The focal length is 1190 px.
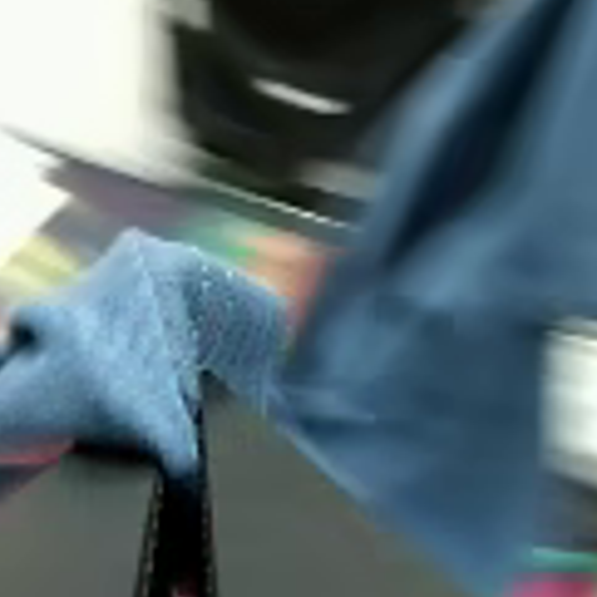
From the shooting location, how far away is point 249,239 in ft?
4.113

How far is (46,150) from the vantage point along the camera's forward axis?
136.4cm

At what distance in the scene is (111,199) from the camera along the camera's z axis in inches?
51.05

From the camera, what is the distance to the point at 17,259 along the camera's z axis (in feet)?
3.922

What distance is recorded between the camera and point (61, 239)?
1.229m
